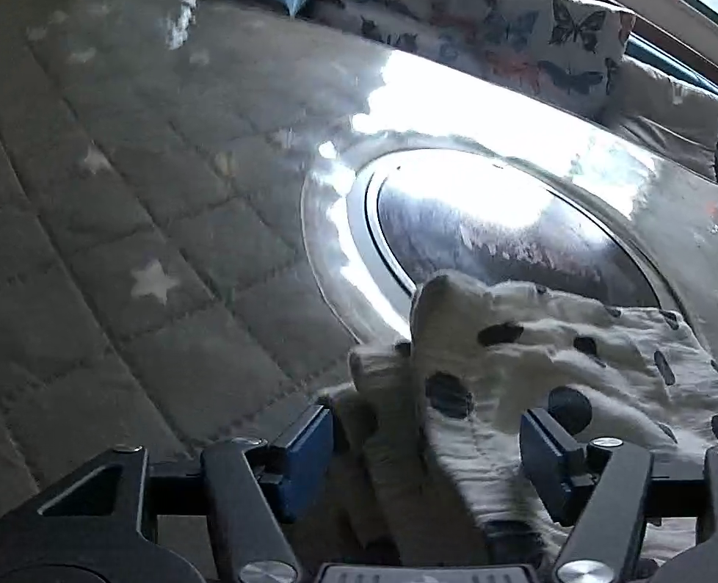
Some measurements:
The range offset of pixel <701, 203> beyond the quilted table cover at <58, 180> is 14.0 in.
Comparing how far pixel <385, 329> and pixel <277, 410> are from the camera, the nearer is pixel <277, 410>.
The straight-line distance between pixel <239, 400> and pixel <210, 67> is 12.3 in.
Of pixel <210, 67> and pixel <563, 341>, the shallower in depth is pixel <563, 341>.
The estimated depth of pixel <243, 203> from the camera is 11.7 in.
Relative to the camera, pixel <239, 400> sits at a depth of 8.1 in.
